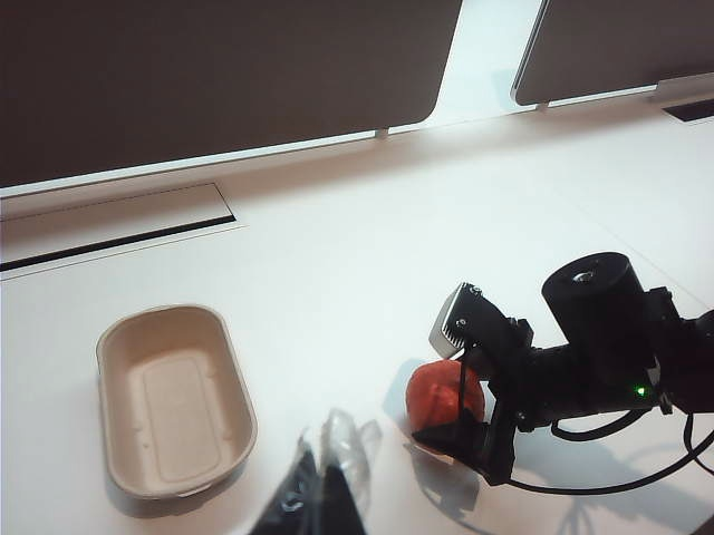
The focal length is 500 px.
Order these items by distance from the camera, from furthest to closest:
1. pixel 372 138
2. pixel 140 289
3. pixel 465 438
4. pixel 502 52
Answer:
pixel 502 52 → pixel 372 138 → pixel 140 289 → pixel 465 438

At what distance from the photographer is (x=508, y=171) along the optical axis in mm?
896

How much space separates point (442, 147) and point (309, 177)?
0.274m

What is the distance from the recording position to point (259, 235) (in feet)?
2.221

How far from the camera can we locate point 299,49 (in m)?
0.707

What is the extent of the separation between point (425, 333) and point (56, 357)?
1.266 ft

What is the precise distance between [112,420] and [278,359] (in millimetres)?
168

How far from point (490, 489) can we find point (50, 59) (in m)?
0.645

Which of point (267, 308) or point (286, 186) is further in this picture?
point (286, 186)

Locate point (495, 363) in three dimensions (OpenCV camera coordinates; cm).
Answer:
(10.8, 7.9, 42.2)

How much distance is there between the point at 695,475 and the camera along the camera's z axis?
1.649 ft

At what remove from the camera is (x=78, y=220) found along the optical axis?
0.651 m

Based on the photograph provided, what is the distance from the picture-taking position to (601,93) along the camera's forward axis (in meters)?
1.158

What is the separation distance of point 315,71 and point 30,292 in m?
0.467

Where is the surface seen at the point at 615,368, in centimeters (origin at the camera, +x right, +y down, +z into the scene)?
(17.3, 6.9, 35.4)

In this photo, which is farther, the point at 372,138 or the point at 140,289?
the point at 372,138

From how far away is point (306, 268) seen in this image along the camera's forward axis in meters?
0.644

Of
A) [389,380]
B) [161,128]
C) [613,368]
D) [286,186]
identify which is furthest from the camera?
[286,186]

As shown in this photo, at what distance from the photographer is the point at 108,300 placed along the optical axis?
0.563 metres

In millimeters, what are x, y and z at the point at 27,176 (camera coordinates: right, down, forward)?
(-430, -117, 645)

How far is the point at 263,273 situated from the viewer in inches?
24.67

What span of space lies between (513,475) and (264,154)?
0.600m

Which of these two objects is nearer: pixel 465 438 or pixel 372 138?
pixel 465 438
